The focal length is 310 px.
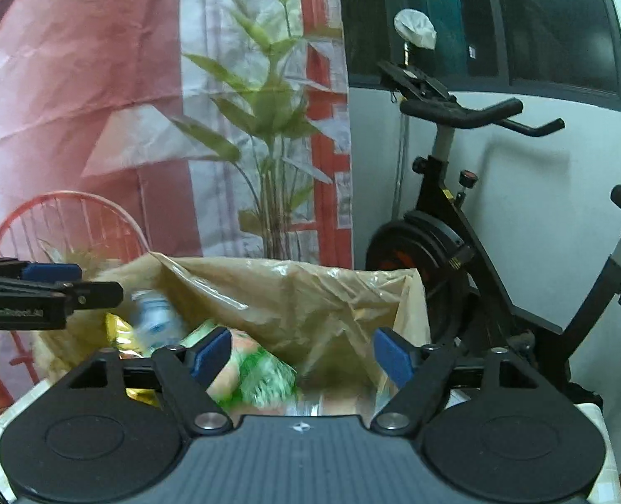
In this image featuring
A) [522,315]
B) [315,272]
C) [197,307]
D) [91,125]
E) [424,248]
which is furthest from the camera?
[424,248]

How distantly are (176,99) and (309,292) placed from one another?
1.549 ft

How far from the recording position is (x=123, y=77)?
1.425ft

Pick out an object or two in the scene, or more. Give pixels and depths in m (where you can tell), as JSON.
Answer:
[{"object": "blue-and-white packet", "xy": [154, 318]}, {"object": "green-and-orange packet", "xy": [258, 377], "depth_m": 0.256}, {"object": "brown plastic-lined bag", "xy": [303, 289], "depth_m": 0.287}, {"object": "yellow snack packet", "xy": [118, 335], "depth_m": 0.236}, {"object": "black exercise bike", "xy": [449, 252], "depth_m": 0.812}]

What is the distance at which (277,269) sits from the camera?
0.294m

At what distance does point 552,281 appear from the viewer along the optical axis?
765mm

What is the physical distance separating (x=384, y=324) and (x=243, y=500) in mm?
241

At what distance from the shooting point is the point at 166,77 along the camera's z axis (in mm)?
477

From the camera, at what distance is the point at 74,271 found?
215mm

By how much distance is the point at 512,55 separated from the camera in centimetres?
76.3

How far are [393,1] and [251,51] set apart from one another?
3.342ft

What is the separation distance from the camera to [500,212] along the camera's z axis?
2.994 feet

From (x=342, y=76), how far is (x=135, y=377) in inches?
29.09

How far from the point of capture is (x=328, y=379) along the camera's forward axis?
12.07 inches

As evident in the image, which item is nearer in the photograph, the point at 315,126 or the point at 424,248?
the point at 315,126

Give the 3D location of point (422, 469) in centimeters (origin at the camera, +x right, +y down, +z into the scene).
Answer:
(2.0, 3.7, 4.1)

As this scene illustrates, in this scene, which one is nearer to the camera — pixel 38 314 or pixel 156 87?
pixel 38 314

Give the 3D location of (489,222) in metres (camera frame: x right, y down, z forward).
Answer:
(0.632, -0.104, 0.961)
